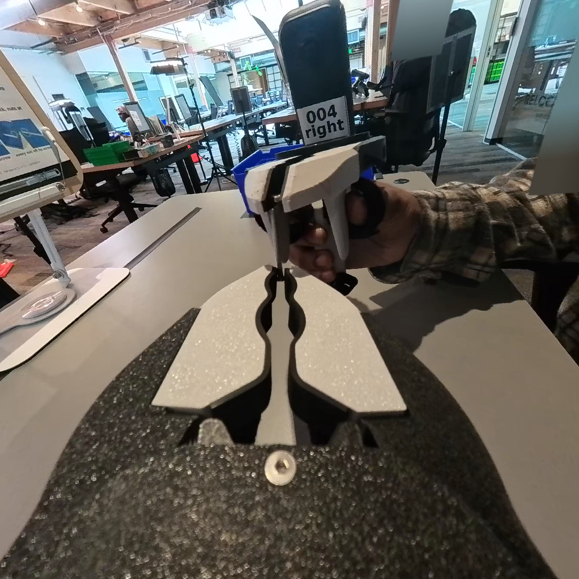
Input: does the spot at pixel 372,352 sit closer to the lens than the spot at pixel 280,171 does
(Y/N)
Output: Y
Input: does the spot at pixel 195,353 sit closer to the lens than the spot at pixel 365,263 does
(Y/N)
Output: Y
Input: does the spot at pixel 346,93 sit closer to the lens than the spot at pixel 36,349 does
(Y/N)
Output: Y
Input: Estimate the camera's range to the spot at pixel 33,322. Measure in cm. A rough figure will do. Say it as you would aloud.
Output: thirty-seven centimetres
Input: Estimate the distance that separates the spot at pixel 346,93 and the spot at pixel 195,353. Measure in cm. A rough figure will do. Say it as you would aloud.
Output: twenty-two centimetres
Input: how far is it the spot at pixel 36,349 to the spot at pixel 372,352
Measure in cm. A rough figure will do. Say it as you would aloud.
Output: forty-four centimetres
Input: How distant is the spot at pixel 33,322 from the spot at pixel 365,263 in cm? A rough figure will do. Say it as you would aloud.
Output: forty-seven centimetres
